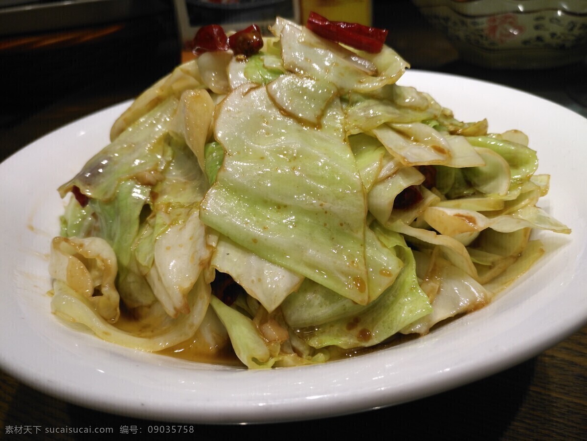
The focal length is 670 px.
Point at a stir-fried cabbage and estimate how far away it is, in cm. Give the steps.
Pixel: (292, 208)
Edge pixels: (53, 243), (546, 184)
Apparent size = √((546 − 53)² + (243 − 184)²) = 497 px
Real size ≈ 20.5 cm
Depth = focal length × real size / apparent size = 670 × 20.5 / 497 = 27.6 cm
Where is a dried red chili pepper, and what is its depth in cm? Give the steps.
Pixel: (348, 33)
Edge pixels: (306, 22), (384, 43)
Apparent size = √((384 − 306)² + (43 − 22)²) = 81 px
Real size ≈ 3.5 cm
Depth = focal length × real size / apparent size = 670 × 3.5 / 81 = 29.0 cm
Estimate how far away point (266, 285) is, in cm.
25.5
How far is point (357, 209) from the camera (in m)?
0.256
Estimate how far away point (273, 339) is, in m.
0.263
